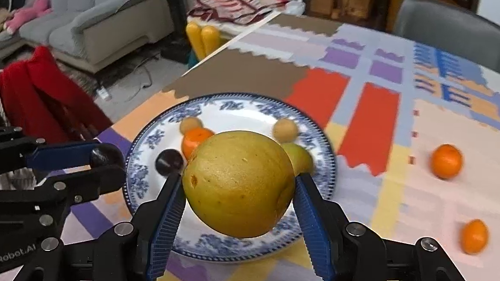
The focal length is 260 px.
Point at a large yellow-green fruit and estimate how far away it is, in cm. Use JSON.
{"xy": [238, 179], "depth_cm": 9.2}
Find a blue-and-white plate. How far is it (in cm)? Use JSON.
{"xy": [222, 111], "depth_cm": 32.8}
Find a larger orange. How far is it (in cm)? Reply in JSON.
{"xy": [445, 159], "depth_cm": 21.3}
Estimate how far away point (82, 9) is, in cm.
227.0
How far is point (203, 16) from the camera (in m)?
1.303
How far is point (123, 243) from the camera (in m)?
0.067
